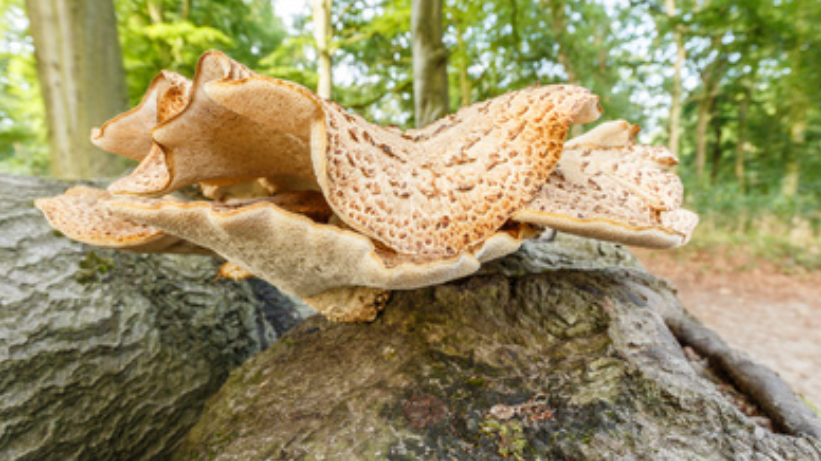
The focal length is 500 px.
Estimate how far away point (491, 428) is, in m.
0.323
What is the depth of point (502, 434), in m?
0.319
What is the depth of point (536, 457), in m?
0.304
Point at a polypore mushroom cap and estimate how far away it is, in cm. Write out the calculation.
Pixel: (369, 157)
Opposite edges: (157, 144), (551, 170)
Size in pixels = √((551 − 157)² + (170 − 144)²) = 395 px
Physical size ≈ 25.9 cm
Distance from the camera = focal length × physical size ÷ size in pixels = 500 × 25.9 ÷ 395 = 32.8 cm
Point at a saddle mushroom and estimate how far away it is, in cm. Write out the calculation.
Pixel: (367, 187)
Opposite edges: (43, 199), (678, 187)
Size in pixels = √((678 − 43)² + (199 − 187)²) = 635 px
Physical size ≈ 42.1 cm
Distance from the camera = focal length × physical size ÷ size in pixels = 500 × 42.1 ÷ 635 = 33.1 cm
